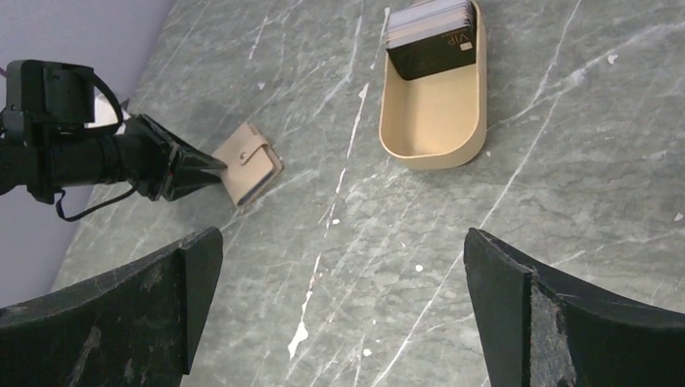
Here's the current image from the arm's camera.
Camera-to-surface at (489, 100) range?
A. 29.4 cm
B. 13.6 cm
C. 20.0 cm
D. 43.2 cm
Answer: D.
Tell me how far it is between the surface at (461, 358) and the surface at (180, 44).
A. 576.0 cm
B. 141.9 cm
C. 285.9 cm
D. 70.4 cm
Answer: D.
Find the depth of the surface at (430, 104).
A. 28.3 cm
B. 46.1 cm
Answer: B.
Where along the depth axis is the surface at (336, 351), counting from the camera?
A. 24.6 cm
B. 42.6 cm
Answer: B.
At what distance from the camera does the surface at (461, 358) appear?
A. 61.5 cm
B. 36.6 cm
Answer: B.
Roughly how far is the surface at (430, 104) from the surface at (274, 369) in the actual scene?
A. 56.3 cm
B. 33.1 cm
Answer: B.
